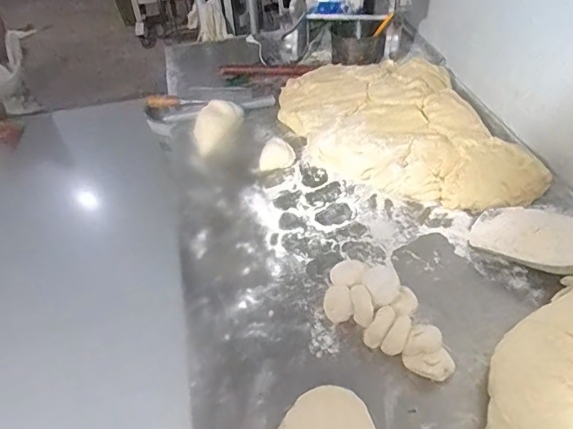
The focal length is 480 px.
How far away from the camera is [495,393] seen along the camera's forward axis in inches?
24.98

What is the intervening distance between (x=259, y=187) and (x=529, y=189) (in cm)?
52.8

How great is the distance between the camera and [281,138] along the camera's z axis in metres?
1.129

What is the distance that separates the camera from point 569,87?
39.16 inches

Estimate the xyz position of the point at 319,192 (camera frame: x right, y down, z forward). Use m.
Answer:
(0.070, -0.046, 1.015)

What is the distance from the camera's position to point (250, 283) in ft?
2.751

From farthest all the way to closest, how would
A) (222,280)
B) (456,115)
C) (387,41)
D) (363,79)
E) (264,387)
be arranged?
(387,41) > (363,79) > (456,115) > (222,280) > (264,387)

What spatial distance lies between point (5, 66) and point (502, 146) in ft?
7.471

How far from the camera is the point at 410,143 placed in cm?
100.7

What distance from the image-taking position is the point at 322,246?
902 mm

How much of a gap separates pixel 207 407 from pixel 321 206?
46.3 cm

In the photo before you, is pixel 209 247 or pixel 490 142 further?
pixel 490 142

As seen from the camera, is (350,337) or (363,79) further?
(363,79)

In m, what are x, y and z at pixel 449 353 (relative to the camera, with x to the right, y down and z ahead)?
(0.241, 0.206, 0.713)

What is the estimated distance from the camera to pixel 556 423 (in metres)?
0.557

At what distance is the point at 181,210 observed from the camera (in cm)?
103.5

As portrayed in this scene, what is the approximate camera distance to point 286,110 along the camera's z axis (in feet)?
3.937

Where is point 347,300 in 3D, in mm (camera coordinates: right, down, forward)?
(99, 139, 778)

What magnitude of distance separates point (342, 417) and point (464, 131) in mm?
659

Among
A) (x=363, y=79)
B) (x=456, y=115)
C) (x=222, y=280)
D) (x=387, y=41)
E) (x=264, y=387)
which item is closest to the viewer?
(x=264, y=387)

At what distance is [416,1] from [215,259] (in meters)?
0.995

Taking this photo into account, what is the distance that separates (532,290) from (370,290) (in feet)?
0.896

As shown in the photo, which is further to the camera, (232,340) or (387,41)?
(387,41)
